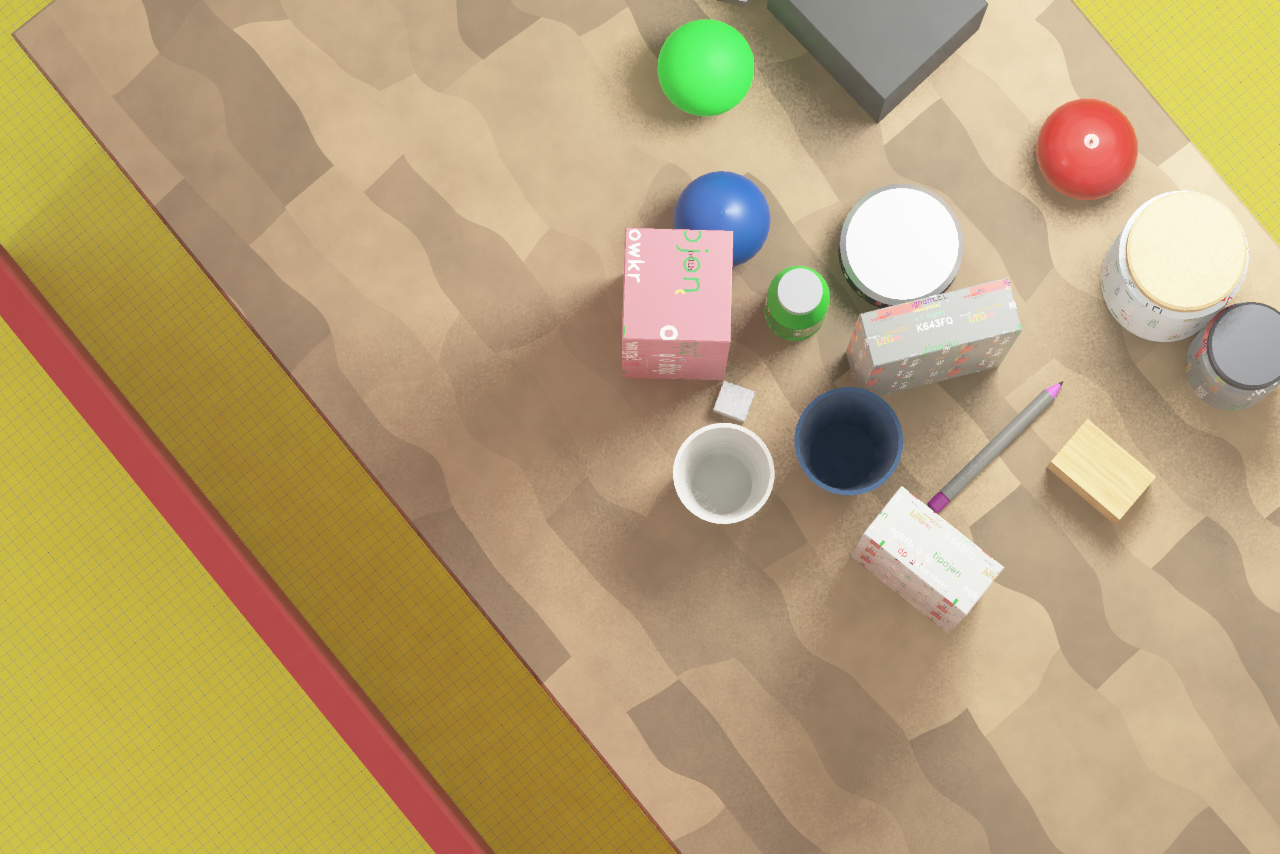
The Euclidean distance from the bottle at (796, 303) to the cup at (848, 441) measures 0.13 metres.
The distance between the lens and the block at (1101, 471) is 3.17 metres.
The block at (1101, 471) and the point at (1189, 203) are 0.20 metres apart.
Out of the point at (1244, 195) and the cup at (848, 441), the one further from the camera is the point at (1244, 195).
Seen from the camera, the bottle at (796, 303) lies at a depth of 3.12 metres.
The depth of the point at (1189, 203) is 3.08 metres.
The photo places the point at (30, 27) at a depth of 3.24 metres.
